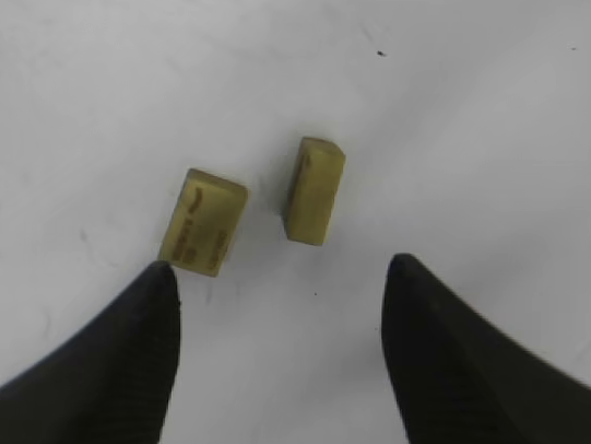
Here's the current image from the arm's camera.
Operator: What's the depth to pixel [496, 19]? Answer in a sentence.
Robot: From the viewpoint of this photo, pixel [496, 19] is 17.8 centimetres away.
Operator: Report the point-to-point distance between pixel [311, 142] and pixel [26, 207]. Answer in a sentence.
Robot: distance from pixel [311, 142] to pixel [26, 207] is roughly 9.9 centimetres
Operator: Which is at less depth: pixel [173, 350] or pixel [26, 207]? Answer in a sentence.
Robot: Of pixel [173, 350] and pixel [26, 207], the shallower in depth is pixel [173, 350].
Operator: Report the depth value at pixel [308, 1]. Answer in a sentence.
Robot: Pixel [308, 1] lies at roughly 16.9 centimetres from the camera.
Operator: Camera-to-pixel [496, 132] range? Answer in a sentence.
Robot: In camera coordinates, pixel [496, 132] has a depth of 19.2 centimetres.
